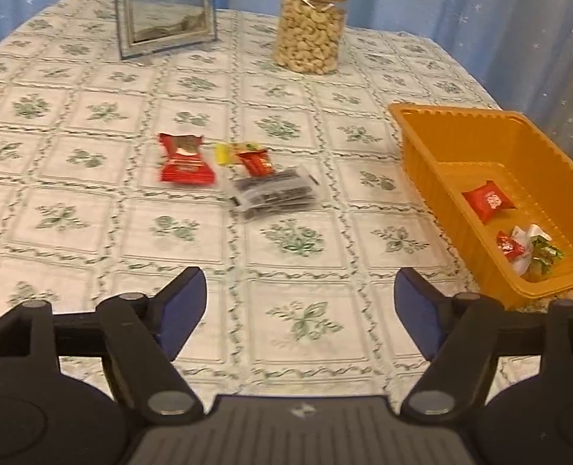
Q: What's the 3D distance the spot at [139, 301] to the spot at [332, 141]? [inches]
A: About 16.8 in.
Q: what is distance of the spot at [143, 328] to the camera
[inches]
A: About 3.5 in.
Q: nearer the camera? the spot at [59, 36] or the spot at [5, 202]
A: The spot at [5, 202].
